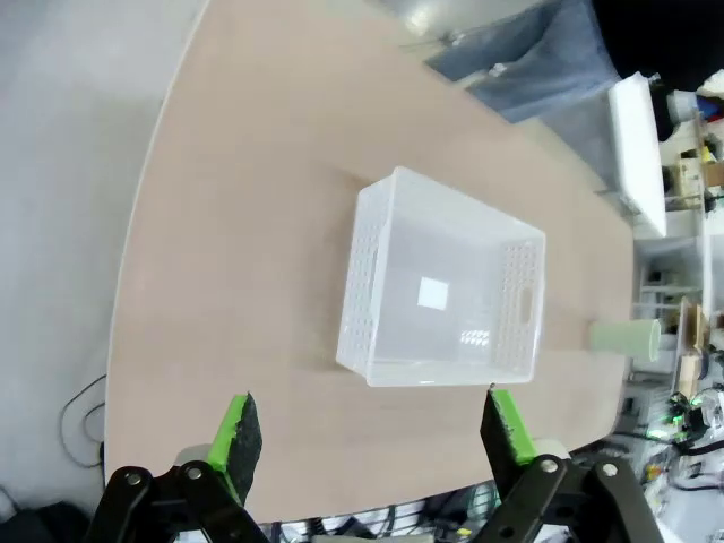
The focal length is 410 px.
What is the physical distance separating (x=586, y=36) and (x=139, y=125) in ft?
3.730

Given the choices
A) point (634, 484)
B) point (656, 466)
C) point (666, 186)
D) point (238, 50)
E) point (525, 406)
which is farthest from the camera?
point (666, 186)

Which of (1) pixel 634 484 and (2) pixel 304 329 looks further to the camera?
(2) pixel 304 329

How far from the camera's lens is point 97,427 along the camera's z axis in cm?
86.4

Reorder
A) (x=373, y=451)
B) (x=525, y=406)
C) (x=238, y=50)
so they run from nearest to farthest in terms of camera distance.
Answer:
(x=238, y=50) < (x=373, y=451) < (x=525, y=406)

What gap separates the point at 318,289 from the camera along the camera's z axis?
1.386ft

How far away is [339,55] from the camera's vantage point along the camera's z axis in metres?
0.435

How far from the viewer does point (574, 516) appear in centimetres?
8.3

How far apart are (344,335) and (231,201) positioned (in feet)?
0.589

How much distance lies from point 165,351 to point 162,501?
0.277 m

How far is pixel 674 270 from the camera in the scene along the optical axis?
385.8cm

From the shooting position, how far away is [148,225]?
1.064 ft

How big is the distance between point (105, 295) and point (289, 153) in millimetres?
777

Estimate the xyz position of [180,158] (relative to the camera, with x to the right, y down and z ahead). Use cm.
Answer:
(-16.6, -10.8, 33.9)

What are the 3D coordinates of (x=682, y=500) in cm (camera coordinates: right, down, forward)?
(231.8, 161.4, 196.2)

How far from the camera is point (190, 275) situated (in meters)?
0.347

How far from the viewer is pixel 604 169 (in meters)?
2.016

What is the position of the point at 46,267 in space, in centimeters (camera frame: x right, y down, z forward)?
(-78.1, -2.4, 80.5)

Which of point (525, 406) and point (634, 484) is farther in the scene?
point (525, 406)

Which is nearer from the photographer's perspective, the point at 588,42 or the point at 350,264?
the point at 350,264

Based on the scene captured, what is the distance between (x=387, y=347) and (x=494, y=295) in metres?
0.208

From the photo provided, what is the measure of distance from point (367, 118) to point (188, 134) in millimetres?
210

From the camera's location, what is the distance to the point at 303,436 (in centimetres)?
40.9
